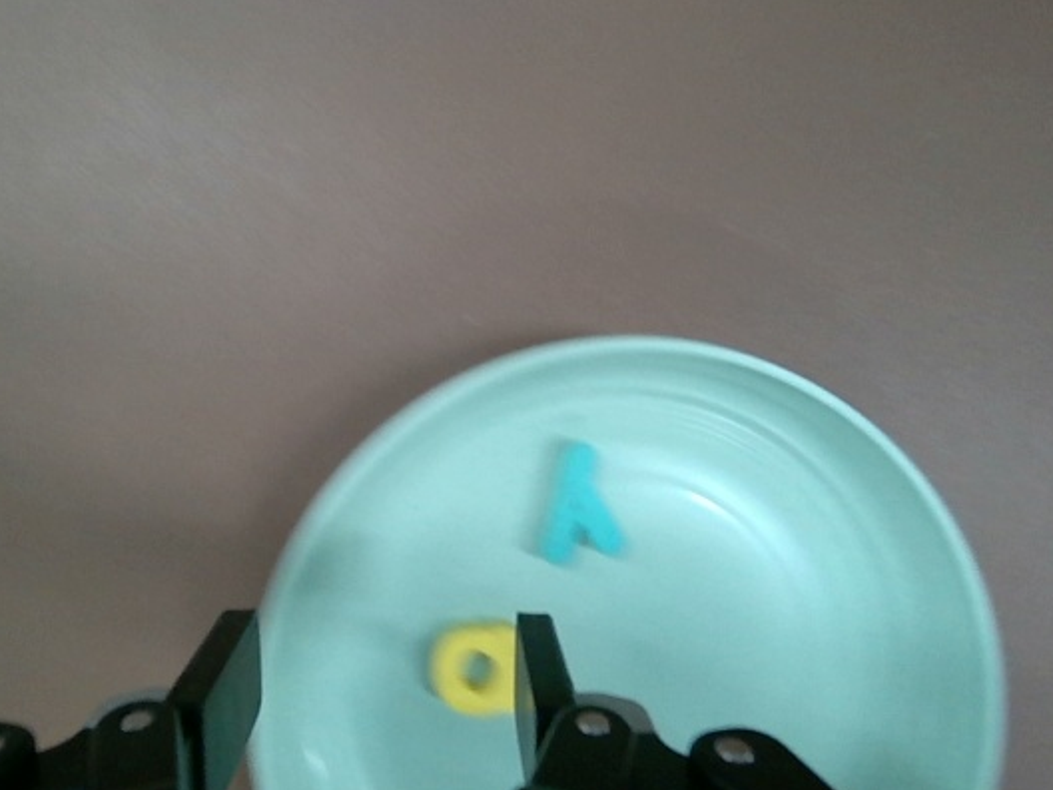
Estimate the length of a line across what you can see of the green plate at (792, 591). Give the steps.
True size ≈ 18.7 cm
Edge pixels: (270, 593), (986, 593)
Apparent size = 986 - 270 = 716 px
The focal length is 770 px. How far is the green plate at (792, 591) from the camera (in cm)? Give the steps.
Depth = focal length * true size / apparent size = 770 * 18.7 / 716 = 20.1 cm
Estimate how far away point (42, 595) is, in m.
0.22
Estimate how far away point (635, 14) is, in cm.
22.6
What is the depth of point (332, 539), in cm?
20.6
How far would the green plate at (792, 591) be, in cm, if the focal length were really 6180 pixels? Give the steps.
Depth = focal length * true size / apparent size = 6180 * 18.7 / 716 = 161.4 cm
